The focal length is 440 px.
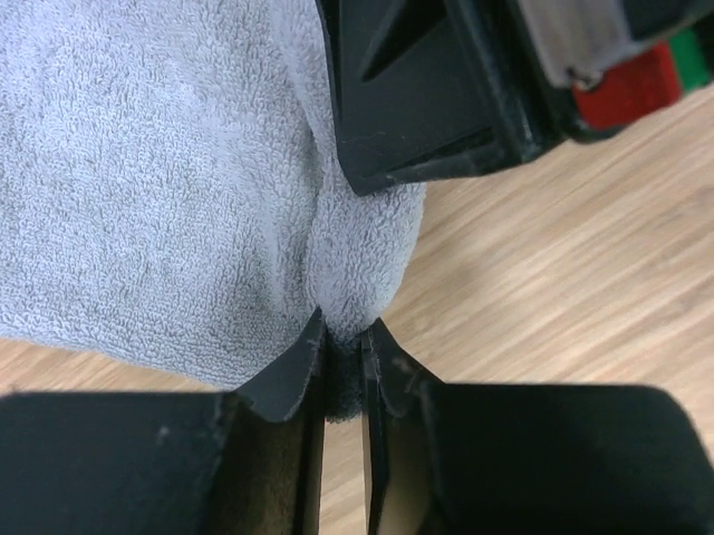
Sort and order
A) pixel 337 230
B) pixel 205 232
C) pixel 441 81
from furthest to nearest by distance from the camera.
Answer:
pixel 205 232 > pixel 337 230 > pixel 441 81

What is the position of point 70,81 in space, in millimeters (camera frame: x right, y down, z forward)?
(-96, -63, 144)

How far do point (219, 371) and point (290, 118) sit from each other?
8.4 centimetres

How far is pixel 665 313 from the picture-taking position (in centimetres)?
14.9

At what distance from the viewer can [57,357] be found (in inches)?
6.76

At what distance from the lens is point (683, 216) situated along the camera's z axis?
0.476 ft

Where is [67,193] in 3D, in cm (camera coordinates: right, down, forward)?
(-10.0, -2.6, 14.9)

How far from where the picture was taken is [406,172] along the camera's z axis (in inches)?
3.39

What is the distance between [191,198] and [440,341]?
0.099 m

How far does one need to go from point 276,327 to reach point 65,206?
0.085 meters

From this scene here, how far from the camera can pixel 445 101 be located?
6.8 centimetres

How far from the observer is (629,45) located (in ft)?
0.095

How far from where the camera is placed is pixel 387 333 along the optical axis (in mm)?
121

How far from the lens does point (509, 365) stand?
0.156 meters

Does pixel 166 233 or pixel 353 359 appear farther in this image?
pixel 166 233

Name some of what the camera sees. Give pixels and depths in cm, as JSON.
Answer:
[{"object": "grey towel", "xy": [146, 190], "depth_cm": 14.5}]

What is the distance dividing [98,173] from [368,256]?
99 millimetres

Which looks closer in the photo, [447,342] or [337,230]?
[337,230]
